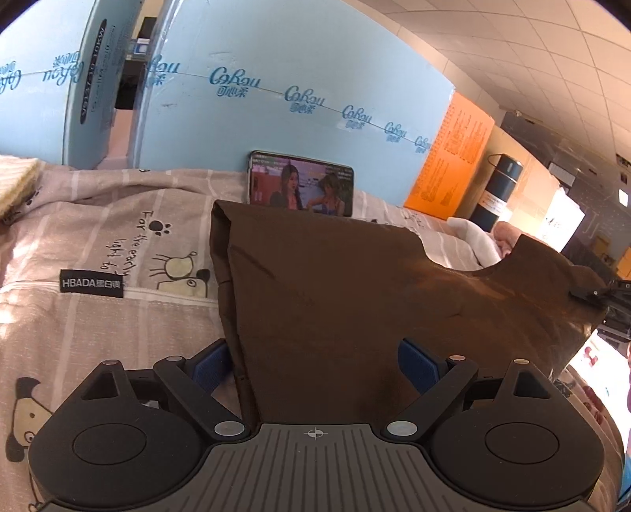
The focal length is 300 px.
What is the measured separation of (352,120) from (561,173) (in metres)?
6.507

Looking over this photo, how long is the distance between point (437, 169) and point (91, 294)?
2.062 ft

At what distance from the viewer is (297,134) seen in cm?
31.6

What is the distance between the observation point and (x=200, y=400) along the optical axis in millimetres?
69

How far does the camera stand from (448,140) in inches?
21.01

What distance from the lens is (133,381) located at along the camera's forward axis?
76mm

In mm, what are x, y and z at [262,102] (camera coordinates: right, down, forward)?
(-57, -176, 268)

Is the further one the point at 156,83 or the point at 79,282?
the point at 156,83

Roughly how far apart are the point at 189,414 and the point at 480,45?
4488mm

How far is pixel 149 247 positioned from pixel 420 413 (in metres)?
0.209

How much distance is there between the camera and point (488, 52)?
2624 millimetres

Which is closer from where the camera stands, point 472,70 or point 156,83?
point 156,83

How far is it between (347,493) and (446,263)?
372mm

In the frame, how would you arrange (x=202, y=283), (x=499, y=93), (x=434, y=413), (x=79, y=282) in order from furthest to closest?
(x=499, y=93) → (x=202, y=283) → (x=79, y=282) → (x=434, y=413)

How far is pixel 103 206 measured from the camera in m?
0.186

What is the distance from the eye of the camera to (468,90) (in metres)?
4.045

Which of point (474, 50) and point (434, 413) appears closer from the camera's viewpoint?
point (434, 413)

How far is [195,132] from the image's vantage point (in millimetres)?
249

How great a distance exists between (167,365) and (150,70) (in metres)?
0.255

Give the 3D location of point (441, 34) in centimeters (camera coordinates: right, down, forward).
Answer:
(174.0, -332.0, 283.1)

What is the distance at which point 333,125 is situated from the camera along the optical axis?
0.335m

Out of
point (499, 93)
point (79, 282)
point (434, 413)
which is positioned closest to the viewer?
point (434, 413)

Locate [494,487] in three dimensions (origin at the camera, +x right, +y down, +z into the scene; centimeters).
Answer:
(3.3, 4.1, 3.6)
